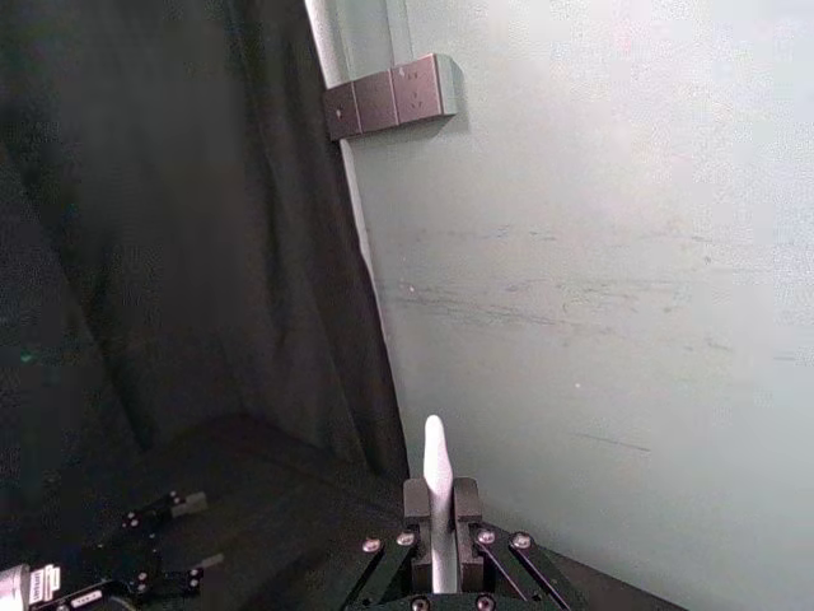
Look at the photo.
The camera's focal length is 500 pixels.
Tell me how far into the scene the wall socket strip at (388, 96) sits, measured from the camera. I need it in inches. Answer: 31.6 inches
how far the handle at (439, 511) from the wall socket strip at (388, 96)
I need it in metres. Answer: 0.768 metres
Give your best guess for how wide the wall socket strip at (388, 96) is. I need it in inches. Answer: 3.4 inches
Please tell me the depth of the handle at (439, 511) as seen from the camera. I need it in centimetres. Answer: 14.8 centimetres
